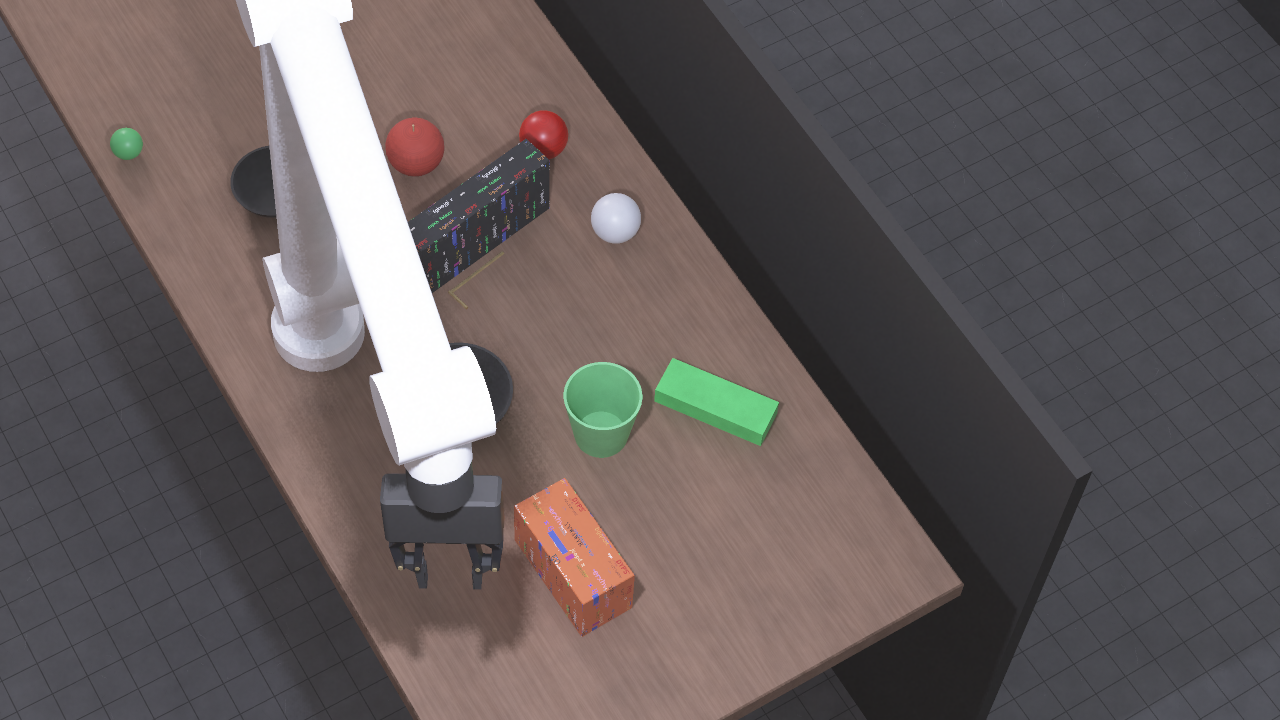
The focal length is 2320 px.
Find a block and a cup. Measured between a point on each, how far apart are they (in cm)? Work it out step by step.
Block: at (716, 401), depth ~ 250.3 cm
Cup: at (602, 407), depth ~ 251.0 cm
Offset across the image ~ 12.3 cm
Depth offset = 251.0 - 250.3 = 0.7 cm
Total distance = sqrt(offset across the image**2 + depth offset**2) = sqrt(12.3**2 + 0.7**2) = 12.3 cm
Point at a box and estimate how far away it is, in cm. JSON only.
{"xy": [481, 213], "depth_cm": 254.6}
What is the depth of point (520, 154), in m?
2.577
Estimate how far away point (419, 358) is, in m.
1.861
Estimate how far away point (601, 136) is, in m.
2.712
